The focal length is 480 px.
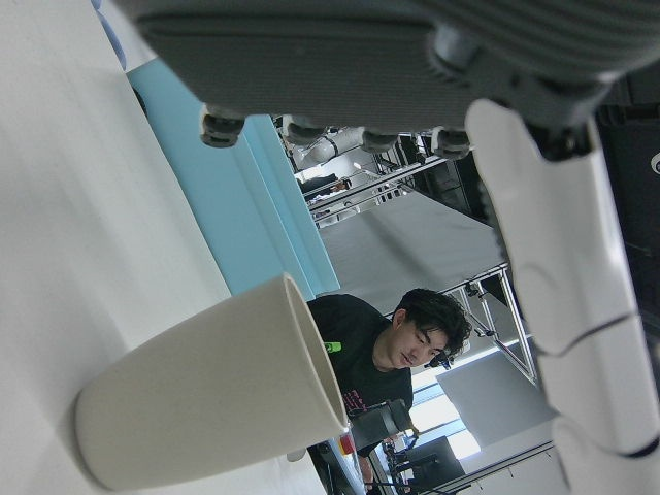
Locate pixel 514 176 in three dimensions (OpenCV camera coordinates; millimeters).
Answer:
(28, -11, 74)

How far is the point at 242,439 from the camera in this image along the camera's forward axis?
19.2cm

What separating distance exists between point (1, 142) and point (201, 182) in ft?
0.953

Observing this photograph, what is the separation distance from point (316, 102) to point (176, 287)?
0.333 m

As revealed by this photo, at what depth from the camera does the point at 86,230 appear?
11.13 inches

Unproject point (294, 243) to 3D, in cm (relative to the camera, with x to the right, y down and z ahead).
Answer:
(-4.3, -0.2, 55.6)

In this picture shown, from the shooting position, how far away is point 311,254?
55.4 cm

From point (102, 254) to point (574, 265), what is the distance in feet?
0.921

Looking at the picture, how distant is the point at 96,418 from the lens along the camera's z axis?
20.2 cm

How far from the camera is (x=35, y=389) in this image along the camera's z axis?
0.630 feet

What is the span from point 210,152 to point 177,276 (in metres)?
0.170

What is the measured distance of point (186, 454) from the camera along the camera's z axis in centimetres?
19.6

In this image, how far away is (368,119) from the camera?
9.4cm

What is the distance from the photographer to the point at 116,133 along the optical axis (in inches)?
15.64

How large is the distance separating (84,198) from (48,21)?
0.518 ft

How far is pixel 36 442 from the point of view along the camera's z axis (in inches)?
7.15

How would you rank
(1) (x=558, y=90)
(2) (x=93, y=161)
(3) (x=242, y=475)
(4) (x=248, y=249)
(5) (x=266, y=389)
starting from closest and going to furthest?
(1) (x=558, y=90), (5) (x=266, y=389), (2) (x=93, y=161), (3) (x=242, y=475), (4) (x=248, y=249)

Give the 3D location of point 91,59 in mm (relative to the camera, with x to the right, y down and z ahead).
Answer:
(-206, -160, 408)

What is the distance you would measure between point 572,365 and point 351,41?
6.4 cm

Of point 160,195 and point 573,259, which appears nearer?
point 573,259

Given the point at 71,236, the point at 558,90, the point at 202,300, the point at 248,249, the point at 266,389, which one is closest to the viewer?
the point at 558,90

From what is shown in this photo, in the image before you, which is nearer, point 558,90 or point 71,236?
point 558,90

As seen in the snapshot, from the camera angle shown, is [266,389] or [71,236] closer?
[266,389]
